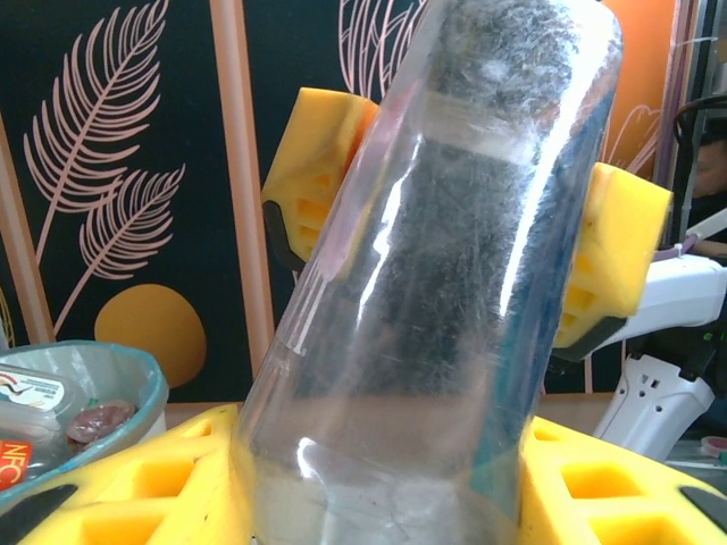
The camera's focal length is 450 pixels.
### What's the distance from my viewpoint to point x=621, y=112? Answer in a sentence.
The scene depth at point x=621, y=112 is 587 mm.

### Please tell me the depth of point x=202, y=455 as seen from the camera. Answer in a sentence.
The camera sees point x=202, y=455 at a depth of 71 mm.

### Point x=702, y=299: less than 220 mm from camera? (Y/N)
N.

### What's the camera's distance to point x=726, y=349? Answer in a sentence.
Judging by eye, point x=726, y=349 is 373 mm from the camera.

